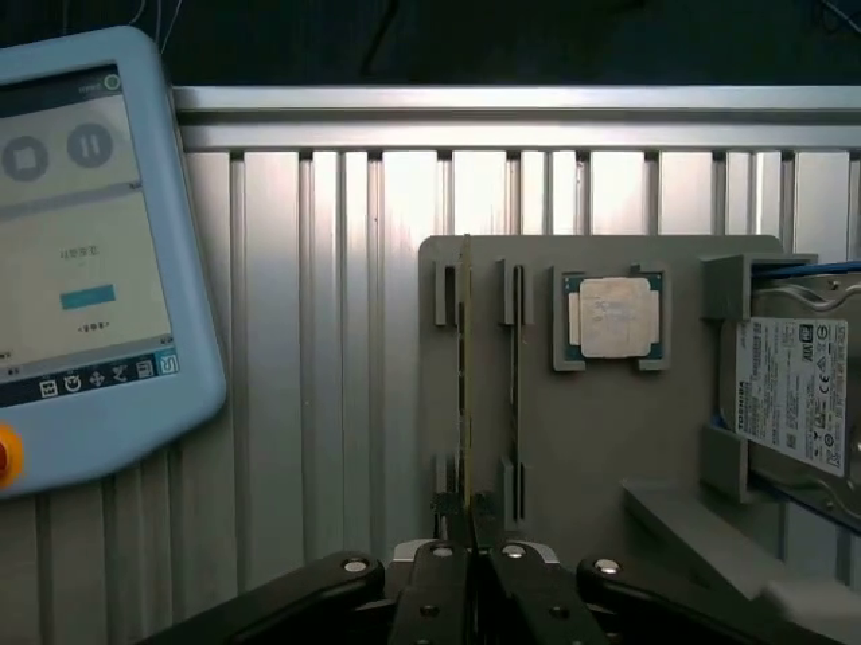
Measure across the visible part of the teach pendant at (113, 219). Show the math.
True size ≈ 22.8 cm
Edge pixels: (113, 28), (113, 470)
Apparent size = 470 - 28 = 442 px
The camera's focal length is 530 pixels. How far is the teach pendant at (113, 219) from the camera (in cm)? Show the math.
Depth = focal length × true size / apparent size = 530 × 22.8 / 442 = 27.3 cm
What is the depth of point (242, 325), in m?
0.31
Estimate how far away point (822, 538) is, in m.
0.31
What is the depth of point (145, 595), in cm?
31.2
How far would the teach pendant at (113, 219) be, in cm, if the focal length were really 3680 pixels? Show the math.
Depth = focal length × true size / apparent size = 3680 × 22.8 / 442 = 189.8 cm
